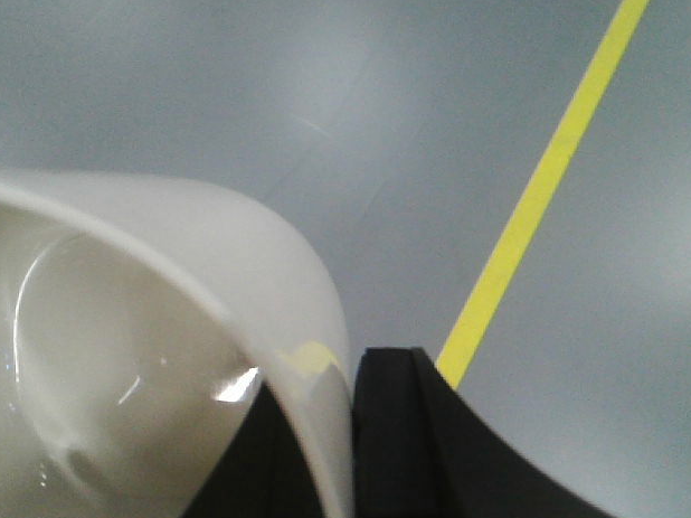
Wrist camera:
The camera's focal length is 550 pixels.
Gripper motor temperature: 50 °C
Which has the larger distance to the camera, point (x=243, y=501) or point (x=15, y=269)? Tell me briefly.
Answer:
Point (x=15, y=269) is the more distant one.
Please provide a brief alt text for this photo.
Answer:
Close-up of pale, rounded object from robot-mounted camera
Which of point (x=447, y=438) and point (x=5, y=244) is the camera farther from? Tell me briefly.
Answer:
Point (x=5, y=244) sits farther back.
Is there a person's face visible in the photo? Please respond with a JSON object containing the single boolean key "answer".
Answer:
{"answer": false}
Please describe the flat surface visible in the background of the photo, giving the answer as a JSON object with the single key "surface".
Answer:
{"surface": "a smooth, slightly reflective grey surface"}
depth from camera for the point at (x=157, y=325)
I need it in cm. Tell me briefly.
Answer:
I'd estimate 15.7 centimeters.
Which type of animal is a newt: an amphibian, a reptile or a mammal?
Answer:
An amphibian
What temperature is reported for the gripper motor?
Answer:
The gripper motor temperature is reported as 50 °C.
